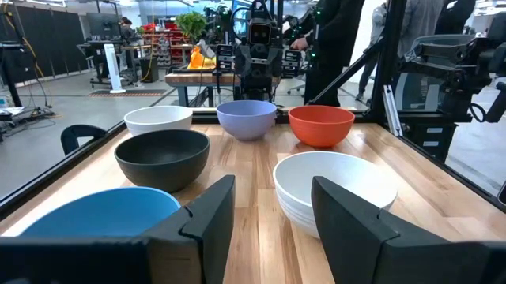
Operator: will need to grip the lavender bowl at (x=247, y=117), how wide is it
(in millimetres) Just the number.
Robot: 126
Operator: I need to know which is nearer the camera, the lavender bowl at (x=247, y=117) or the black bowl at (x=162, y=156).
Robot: black bowl
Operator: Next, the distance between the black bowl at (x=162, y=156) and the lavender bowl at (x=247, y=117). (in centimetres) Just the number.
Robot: 19.5
